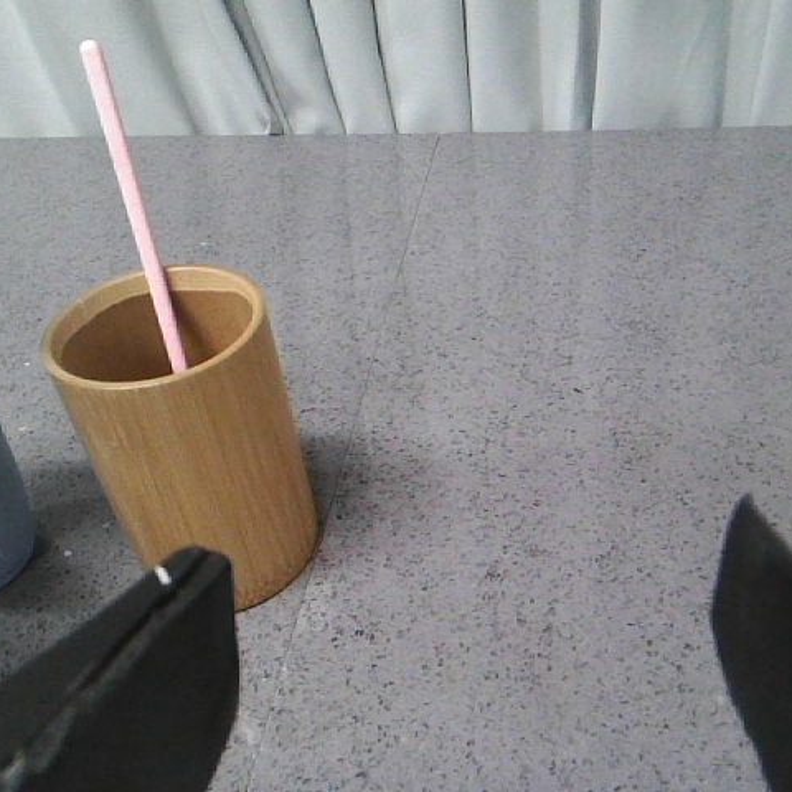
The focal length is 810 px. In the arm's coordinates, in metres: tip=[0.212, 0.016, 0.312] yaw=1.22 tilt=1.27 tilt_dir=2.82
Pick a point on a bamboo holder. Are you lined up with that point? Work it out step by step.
Bamboo holder: at (192, 449)
Going straight down, the gripper lands: below the picture
Error right in the picture ≈ -0.110 m
Error up in the picture ≈ 0.147 m
Picture right, in the arm's axes = (cos(yaw), sin(yaw)) = (cos(1.22), sin(1.22)) = (0.344, 0.939)
Picture up, in the arm's axes = (-sin(yaw), cos(yaw)) = (-0.939, 0.344)
Move = error right × picture right + error up × picture up = -0.110 × (0.344, 0.939) + 0.147 × (-0.939, 0.344) = (-0.176, -0.053) m
Target = tip + move = (0.212, 0.016) + (-0.176, -0.053) = (0.036, -0.037) m
Distance to move = √((-0.176)² + (-0.053)²) = 0.184 m
Lined up (within 0.02 m)? 0.184 ≥ 0.02, so no
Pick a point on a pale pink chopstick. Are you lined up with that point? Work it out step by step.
Pale pink chopstick: at (93, 58)
Going straight down, the gripper lands: below the picture
Error right in the picture ≈ -0.138 m
Error up in the picture ≈ 0.243 m
Picture right, in the arm's axes = (cos(yaw), sin(yaw)) = (cos(1.22), sin(1.22)) = (0.344, 0.939)
Picture up, in the arm's axes = (-sin(yaw), cos(yaw)) = (-0.939, 0.344)
Move = error right × picture right + error up × picture up = -0.138 × (0.344, 0.939) + 0.243 × (-0.939, 0.344) = (-0.276, -0.046) m
Target = tip + move = (0.212, 0.016) + (-0.276, -0.046) = (-0.064, -0.030) m
Distance to move = √((-0.276)² + (-0.046)²) = 0.280 m
Lined up (within 0.02 m)? 0.280 ≥ 0.02, so no
